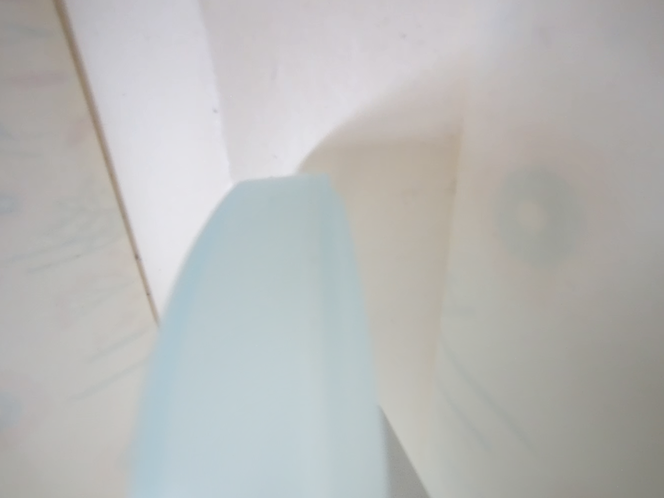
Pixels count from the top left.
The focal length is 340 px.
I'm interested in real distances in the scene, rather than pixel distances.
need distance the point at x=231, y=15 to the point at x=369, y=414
Roughly 0.106 m.
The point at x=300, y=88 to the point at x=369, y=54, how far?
It comes to 0.021 m.
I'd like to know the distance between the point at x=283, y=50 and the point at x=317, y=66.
Looks like 0.011 m.
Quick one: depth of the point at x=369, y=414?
Around 0.086 m.
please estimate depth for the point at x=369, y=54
The camera is 0.078 m from the point at x=369, y=54.
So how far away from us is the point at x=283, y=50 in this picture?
About 0.087 m from the camera.
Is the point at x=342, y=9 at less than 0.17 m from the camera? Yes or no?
Yes.
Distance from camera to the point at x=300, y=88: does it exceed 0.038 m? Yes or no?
Yes.
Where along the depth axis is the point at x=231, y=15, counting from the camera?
Depth: 0.090 m.
